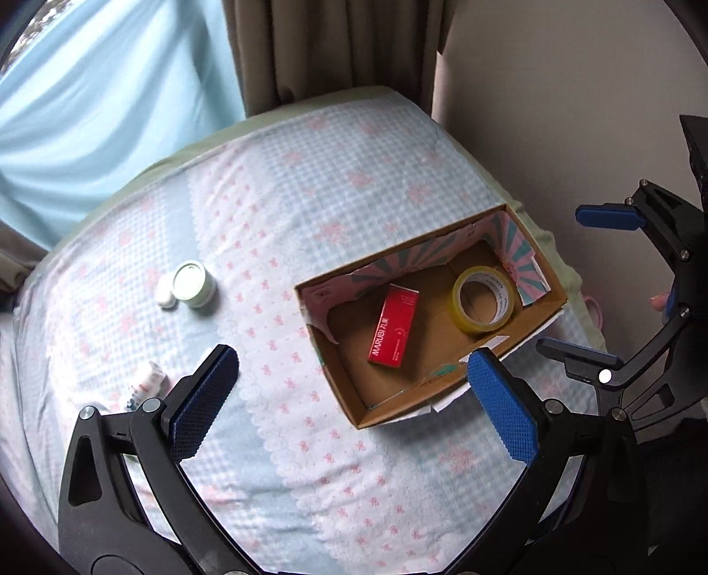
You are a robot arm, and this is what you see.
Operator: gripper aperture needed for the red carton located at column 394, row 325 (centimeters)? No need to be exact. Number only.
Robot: 4
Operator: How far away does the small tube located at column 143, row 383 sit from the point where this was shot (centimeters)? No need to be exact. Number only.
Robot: 30
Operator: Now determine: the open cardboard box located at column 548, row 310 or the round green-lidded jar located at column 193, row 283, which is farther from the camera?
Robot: round green-lidded jar
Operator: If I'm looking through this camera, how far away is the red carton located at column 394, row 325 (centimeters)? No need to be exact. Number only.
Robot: 34
